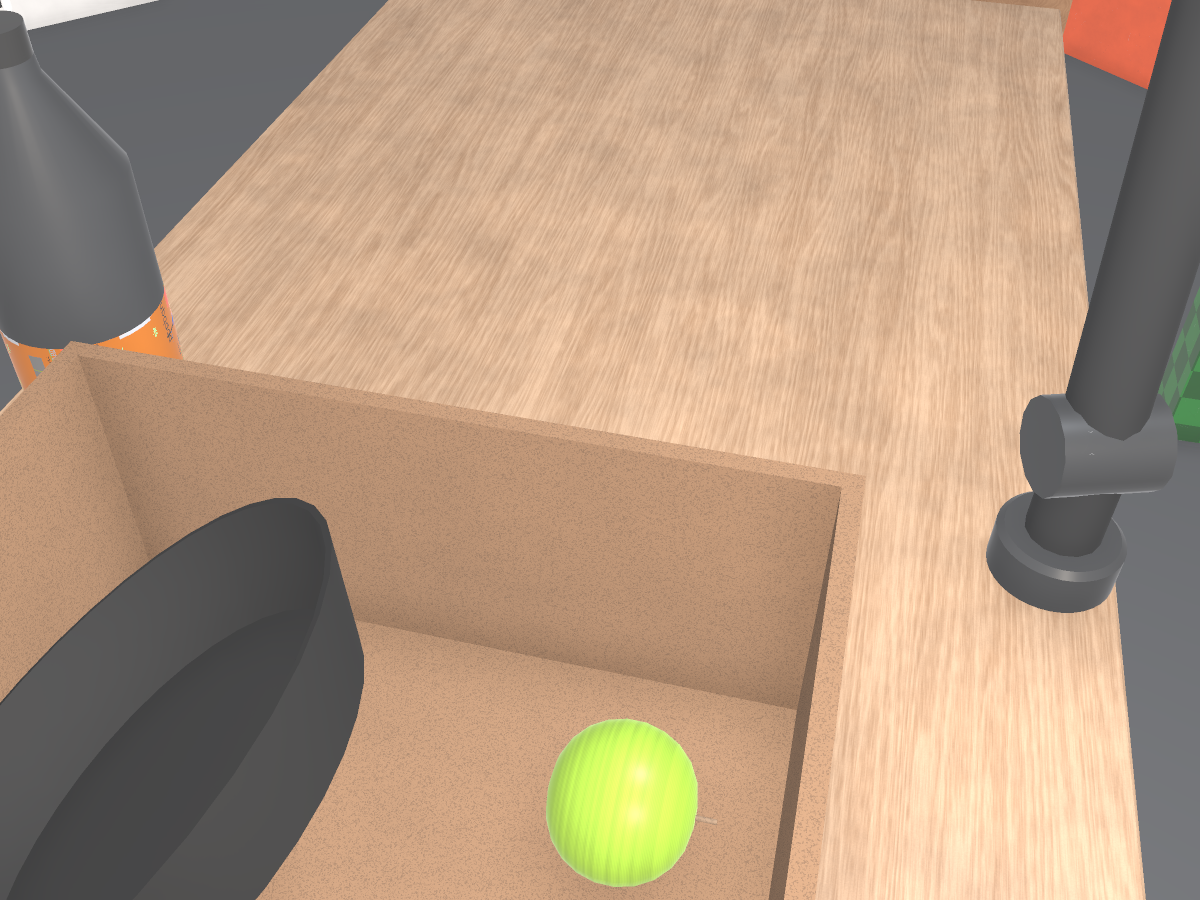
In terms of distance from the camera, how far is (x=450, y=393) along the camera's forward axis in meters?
0.857

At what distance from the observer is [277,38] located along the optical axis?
301.3cm

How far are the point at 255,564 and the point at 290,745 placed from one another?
0.158m

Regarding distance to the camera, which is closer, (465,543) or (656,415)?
(465,543)

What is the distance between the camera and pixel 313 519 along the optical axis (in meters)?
0.476

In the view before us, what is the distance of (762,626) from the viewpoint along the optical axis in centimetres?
61.9

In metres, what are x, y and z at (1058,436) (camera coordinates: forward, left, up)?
(0.646, -0.243, 0.007)

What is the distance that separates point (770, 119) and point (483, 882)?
0.817 meters

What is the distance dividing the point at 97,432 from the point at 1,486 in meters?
0.075

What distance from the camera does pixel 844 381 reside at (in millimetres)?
872

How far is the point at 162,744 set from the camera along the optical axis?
511 mm

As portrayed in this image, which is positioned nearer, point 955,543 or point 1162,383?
point 955,543

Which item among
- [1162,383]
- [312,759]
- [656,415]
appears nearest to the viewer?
[312,759]

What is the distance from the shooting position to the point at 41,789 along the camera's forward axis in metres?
0.533

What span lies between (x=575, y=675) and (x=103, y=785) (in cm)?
25.1

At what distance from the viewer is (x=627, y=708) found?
65.6 cm

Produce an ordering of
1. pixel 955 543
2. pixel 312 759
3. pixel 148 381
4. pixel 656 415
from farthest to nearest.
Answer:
1. pixel 656 415
2. pixel 955 543
3. pixel 148 381
4. pixel 312 759

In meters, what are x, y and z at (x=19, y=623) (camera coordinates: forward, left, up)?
(0.599, 0.286, -0.085)

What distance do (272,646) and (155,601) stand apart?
0.079 m

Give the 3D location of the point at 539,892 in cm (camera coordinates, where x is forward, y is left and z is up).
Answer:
(57.7, 2.9, -21.0)

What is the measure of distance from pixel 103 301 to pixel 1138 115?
2682 mm

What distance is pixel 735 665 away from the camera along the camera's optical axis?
64.4 cm

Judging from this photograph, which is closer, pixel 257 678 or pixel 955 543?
pixel 257 678
